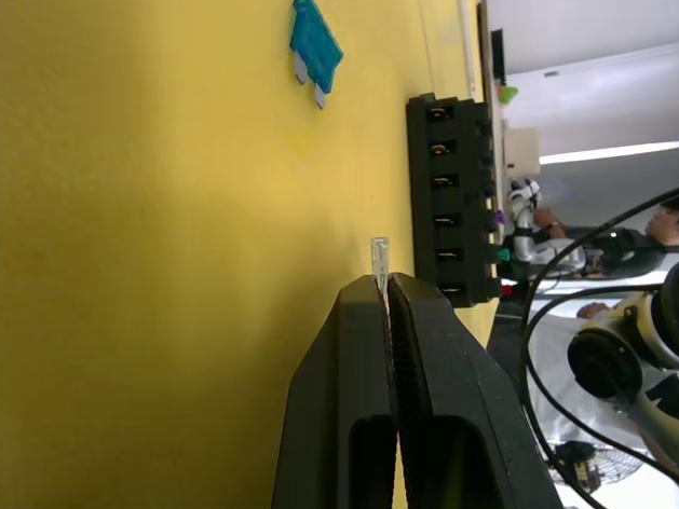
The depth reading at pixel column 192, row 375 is six centimetres.
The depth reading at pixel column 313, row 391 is six centimetres.
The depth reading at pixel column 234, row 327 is seven centimetres.
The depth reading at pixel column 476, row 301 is eighteen centimetres.
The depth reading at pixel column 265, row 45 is nine centimetres.
